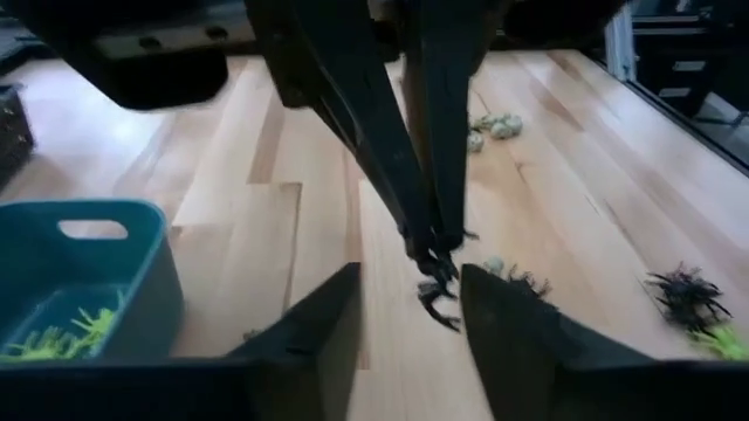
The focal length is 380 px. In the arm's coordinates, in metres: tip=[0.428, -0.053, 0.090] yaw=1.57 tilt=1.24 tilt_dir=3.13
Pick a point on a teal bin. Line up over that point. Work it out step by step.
Teal bin: pixel (68, 275)
Where the gripper would land: (412, 280)
Offset right in the image ≈ -0.180 m
Offset up in the image ≈ 0.067 m
Image right, in the arm's axes = (cos(yaw), sin(yaw)) = (cos(1.57), sin(1.57)) = (0.001, 1.000)
Image up, in the arm's axes = (-sin(yaw), cos(yaw)) = (-1.000, 0.001)
Move = offset right · image right + offset up · image up = -0.180 · (0.001, 1.000) + 0.067 · (-1.000, 0.001) = (-0.067, -0.180) m
New position = tip + move = (0.428, -0.053) + (-0.067, -0.180) = (0.361, -0.233) m
Distance to move = √((-0.067)² + (-0.180)²) = 0.192 m
Lined up to begin with (within 0.02 m)? 0.192 ≥ 0.02, so no
